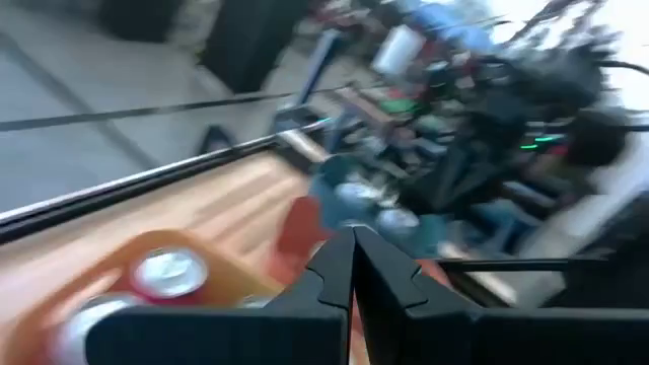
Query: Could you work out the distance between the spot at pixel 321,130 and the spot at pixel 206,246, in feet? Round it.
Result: Approximately 5 feet
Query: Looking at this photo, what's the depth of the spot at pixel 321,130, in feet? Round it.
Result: Approximately 6 feet
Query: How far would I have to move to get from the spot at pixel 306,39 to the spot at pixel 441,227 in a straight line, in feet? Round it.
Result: Approximately 15 feet
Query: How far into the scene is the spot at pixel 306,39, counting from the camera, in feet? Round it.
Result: Approximately 16 feet
